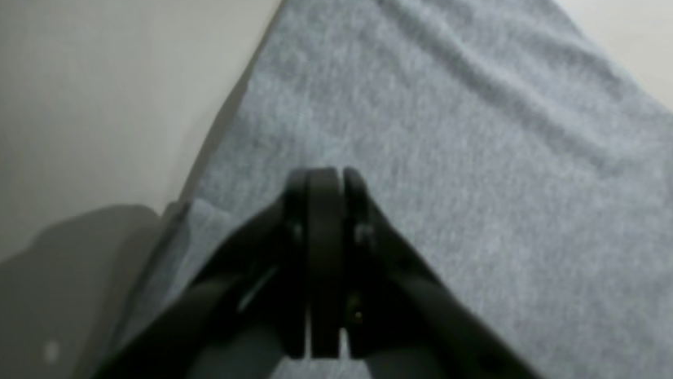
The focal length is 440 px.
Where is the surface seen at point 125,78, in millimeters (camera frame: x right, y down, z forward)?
(-84, -44, 173)

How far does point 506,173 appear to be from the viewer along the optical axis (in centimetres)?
25.6

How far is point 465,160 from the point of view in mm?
243

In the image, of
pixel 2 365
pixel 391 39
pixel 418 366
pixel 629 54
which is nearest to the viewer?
pixel 418 366

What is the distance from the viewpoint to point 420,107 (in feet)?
0.762

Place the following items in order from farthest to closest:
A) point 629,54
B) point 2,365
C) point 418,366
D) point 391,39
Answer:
1. point 629,54
2. point 391,39
3. point 2,365
4. point 418,366

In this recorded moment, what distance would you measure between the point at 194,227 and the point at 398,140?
10.8 cm

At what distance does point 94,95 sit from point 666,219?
36.6 cm

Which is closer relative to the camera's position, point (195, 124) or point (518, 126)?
point (195, 124)

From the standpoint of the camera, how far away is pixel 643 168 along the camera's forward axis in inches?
12.29

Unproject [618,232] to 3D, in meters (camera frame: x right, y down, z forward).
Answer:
(0.184, 0.029, 0.296)

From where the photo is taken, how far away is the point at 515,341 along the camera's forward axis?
0.251 meters

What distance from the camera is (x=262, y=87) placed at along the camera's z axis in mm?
196

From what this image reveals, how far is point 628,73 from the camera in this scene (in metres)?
0.312

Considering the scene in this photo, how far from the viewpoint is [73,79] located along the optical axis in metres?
0.166

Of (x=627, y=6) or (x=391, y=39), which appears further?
(x=627, y=6)

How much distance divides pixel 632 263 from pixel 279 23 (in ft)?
0.902

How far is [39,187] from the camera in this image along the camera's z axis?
15.8 cm

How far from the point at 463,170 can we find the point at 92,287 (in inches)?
7.28

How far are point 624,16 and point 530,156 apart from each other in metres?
0.140

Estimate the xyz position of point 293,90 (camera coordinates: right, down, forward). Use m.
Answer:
(-0.020, -0.045, 0.202)

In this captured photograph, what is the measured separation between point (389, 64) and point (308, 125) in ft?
0.185

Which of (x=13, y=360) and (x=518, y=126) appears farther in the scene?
(x=518, y=126)
